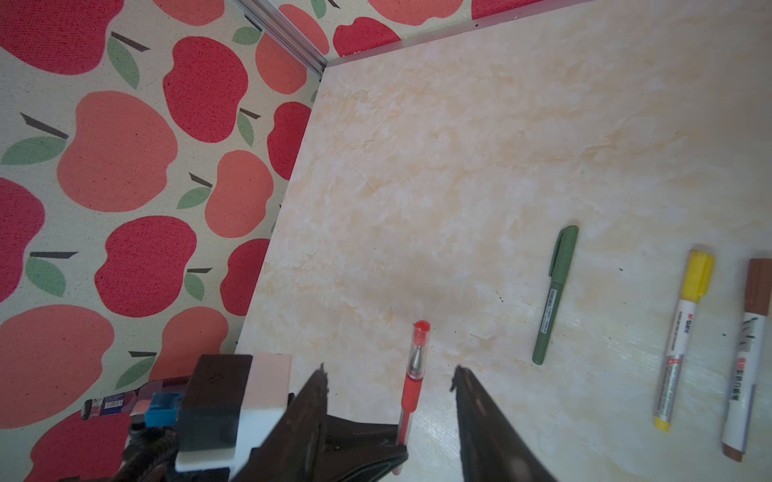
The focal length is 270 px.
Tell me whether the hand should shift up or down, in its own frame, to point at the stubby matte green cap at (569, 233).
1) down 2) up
1

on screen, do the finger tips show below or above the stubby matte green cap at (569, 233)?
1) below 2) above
1

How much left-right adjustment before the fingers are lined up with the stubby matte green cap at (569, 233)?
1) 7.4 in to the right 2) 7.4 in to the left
1

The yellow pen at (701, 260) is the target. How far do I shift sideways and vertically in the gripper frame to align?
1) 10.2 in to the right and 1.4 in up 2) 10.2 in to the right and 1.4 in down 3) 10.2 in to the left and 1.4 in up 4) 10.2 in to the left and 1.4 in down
2

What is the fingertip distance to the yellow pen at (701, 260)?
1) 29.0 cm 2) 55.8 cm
1

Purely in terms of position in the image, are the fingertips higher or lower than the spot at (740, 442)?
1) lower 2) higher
2

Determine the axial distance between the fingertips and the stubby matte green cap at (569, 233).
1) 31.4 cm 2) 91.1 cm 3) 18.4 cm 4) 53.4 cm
3

